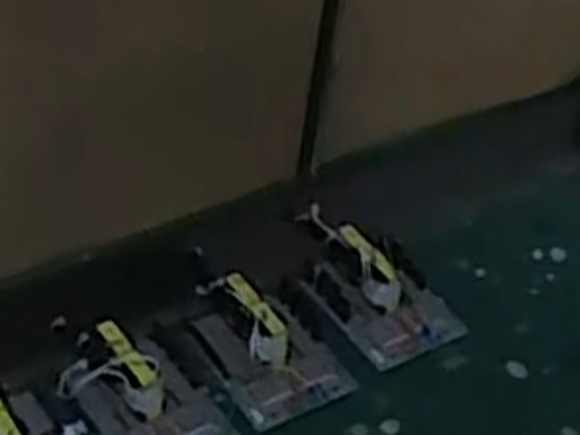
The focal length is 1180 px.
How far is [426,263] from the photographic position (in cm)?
126.8

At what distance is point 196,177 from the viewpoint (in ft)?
4.36

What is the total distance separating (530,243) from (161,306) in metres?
0.44

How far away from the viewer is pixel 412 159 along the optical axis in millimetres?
1377

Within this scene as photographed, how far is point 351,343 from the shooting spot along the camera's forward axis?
1203 mm

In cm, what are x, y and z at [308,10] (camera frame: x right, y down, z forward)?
(1.7, -18.0, 104.2)

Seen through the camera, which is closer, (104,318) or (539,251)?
(104,318)

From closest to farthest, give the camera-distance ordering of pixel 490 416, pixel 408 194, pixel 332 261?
pixel 490 416, pixel 332 261, pixel 408 194

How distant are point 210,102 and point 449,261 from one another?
310 millimetres

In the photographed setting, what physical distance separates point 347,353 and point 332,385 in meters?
0.05

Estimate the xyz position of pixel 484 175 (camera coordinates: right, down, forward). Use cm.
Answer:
(23.1, -5.0, 138.9)

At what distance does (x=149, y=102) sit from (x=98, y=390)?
1.028 ft

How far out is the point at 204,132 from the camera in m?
1.26

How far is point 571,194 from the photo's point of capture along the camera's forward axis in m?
1.39

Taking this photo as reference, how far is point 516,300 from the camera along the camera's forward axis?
1.25 meters

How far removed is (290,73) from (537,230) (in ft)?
1.28

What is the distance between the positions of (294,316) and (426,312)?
137 mm

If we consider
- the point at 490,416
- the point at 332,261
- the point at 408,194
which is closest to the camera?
the point at 490,416

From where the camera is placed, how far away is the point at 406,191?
1.41 metres

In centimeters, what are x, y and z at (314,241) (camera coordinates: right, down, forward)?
(2.6, 2.6, 124.5)

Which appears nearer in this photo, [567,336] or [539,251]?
[567,336]

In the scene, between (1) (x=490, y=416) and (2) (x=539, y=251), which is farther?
(2) (x=539, y=251)

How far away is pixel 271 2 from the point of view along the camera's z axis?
1.06 metres
